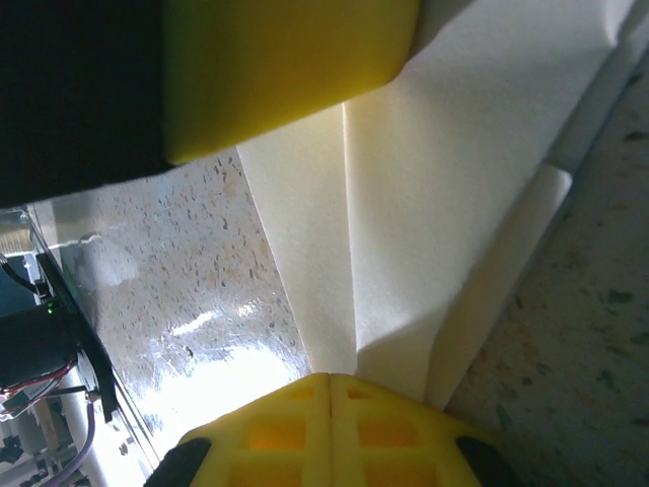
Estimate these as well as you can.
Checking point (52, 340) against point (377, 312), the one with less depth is point (377, 312).
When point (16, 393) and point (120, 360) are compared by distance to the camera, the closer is point (120, 360).
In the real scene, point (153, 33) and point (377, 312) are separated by 6.1 centimeters, point to point.
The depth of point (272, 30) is 3.7 centimeters.
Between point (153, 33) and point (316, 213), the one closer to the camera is point (153, 33).
